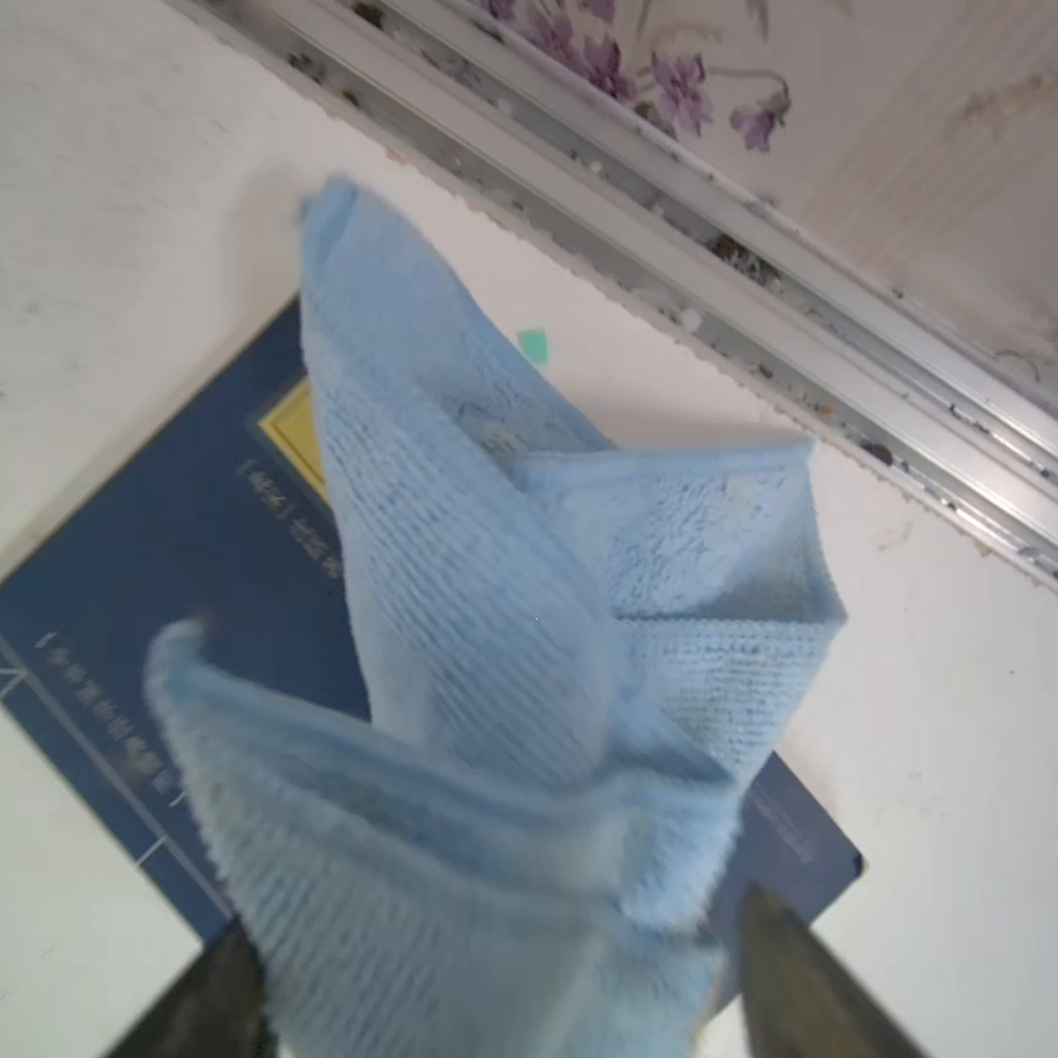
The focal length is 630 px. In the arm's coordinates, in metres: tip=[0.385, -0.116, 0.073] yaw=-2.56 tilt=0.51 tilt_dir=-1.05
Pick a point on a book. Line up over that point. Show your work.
Book: at (143, 586)
Where the gripper would land: (498, 783)
Offset right in the image ≈ -0.086 m
Offset up in the image ≈ 0.047 m
Image right, in the arm's axes = (cos(yaw), sin(yaw)) = (cos(-2.56), sin(-2.56)) = (-0.836, -0.549)
Image up, in the arm's axes = (-sin(yaw), cos(yaw)) = (0.549, -0.836)
Move = offset right · image right + offset up · image up = -0.086 · (-0.836, -0.549) + 0.047 · (0.549, -0.836) = (0.098, 0.008) m
Target = tip + move = (0.385, -0.116) + (0.098, 0.008) = (0.483, -0.108) m
Distance to move = √(0.098² + 0.008²) = 0.098 m
Lined up already (within 0.02 m)? 0.098 ≥ 0.02, so no
